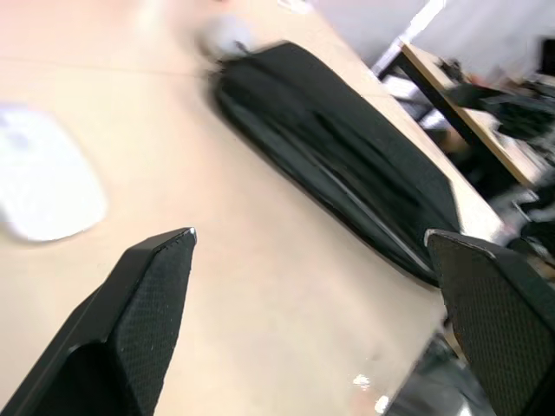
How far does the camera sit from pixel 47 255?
200 mm

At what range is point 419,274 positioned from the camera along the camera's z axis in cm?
38.0

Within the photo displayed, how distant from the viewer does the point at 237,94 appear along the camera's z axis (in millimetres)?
378

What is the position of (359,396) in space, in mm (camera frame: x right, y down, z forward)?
(60, 139, 249)

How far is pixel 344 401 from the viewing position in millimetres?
240

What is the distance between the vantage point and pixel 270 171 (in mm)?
380

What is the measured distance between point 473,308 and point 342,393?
19.9 centimetres

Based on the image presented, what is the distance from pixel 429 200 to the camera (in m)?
0.451

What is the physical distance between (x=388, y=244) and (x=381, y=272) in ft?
0.107

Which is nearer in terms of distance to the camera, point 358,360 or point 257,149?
point 358,360

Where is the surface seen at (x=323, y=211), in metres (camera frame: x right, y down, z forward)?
(0.050, 0.004, 0.380)

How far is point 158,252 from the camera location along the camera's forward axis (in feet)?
0.251

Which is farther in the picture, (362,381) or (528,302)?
(362,381)

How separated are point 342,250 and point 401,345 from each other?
103 millimetres

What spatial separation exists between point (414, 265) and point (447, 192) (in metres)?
0.199

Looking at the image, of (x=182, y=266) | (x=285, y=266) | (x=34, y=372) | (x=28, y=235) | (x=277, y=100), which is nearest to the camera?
(x=34, y=372)

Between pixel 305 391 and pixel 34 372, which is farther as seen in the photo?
pixel 305 391

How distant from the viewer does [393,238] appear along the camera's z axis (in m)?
0.376

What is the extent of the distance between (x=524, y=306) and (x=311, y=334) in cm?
21.6

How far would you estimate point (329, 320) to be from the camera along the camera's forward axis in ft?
0.926

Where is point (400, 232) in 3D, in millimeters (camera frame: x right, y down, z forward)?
(137, 28, 382)

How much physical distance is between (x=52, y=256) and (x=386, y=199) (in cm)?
33.1

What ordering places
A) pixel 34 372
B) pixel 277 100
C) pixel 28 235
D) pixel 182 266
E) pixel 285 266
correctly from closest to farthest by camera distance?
pixel 34 372 < pixel 182 266 < pixel 28 235 < pixel 285 266 < pixel 277 100
